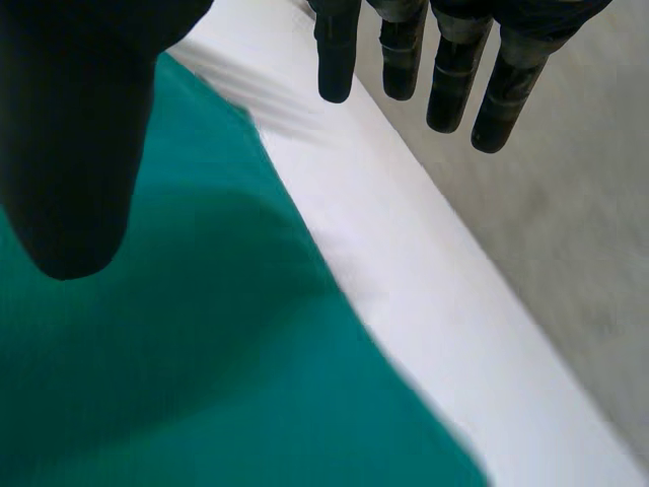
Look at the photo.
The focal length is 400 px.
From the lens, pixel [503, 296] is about 55 centimeters away.
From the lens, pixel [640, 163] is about 50 centimeters away.
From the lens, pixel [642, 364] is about 50 centimeters away.
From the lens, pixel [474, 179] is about 63 centimeters away.
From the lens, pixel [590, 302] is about 53 centimeters away.
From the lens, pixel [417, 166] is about 66 centimeters away.
